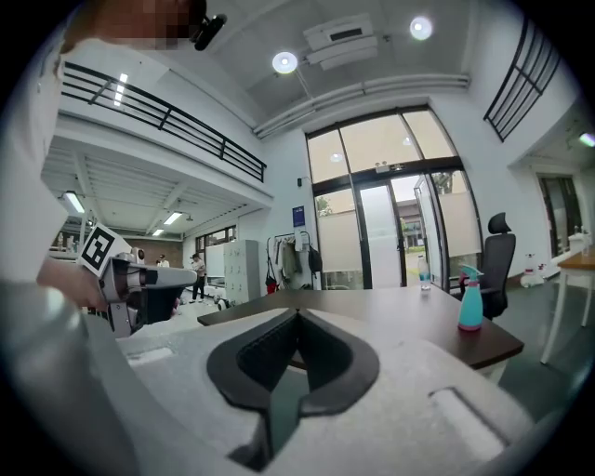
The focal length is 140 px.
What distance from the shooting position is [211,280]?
479.9 centimetres

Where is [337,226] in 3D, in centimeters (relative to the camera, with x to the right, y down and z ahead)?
(84.0, -30.5, 296.5)

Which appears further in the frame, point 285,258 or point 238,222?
point 238,222

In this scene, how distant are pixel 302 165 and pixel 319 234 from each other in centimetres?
169.1

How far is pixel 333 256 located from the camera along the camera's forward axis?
2968 mm

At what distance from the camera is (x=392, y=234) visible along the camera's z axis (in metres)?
2.46

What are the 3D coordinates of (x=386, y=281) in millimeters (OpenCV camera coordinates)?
(1713, 798, 2458)

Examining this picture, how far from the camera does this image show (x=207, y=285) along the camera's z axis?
15.364 feet

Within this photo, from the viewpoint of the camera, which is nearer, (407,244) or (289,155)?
(407,244)

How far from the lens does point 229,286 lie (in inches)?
131.47

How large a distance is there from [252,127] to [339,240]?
3.96m

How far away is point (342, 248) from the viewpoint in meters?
2.89

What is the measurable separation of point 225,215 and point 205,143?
7.798 feet

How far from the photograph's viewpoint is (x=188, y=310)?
303.1cm

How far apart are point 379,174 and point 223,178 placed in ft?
9.90

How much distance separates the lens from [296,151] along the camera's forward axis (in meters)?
3.25

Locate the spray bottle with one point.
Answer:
[469, 300]
